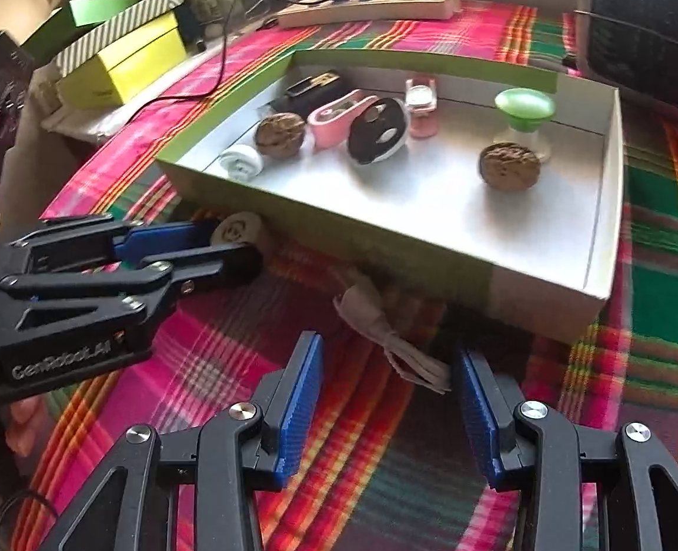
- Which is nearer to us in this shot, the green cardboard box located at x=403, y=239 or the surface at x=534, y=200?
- the green cardboard box located at x=403, y=239
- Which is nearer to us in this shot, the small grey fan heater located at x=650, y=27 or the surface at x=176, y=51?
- the small grey fan heater located at x=650, y=27
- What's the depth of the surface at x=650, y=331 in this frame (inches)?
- approximately 4.0 in
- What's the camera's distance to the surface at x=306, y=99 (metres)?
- approximately 0.223 m
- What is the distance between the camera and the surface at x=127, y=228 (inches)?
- approximately 6.0 in
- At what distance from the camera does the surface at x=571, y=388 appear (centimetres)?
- approximately 10.4 cm
